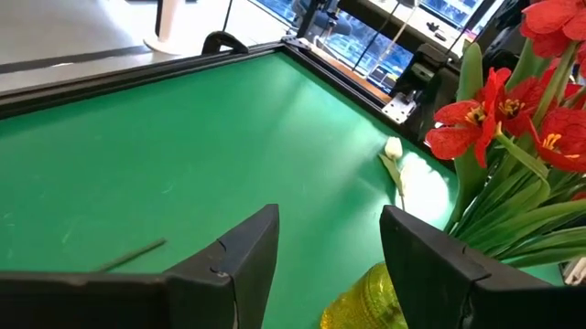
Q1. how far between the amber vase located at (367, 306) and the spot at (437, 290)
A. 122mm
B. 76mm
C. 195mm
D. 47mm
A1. C. 195mm

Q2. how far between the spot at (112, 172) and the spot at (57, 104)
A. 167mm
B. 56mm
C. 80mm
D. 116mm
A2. D. 116mm

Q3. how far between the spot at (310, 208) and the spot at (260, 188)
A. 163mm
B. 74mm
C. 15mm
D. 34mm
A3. B. 74mm

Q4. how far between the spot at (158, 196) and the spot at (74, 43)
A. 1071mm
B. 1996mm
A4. B. 1996mm

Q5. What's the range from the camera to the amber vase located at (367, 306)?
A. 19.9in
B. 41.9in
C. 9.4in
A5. C. 9.4in

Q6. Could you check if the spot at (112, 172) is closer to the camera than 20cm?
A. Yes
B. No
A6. B. No

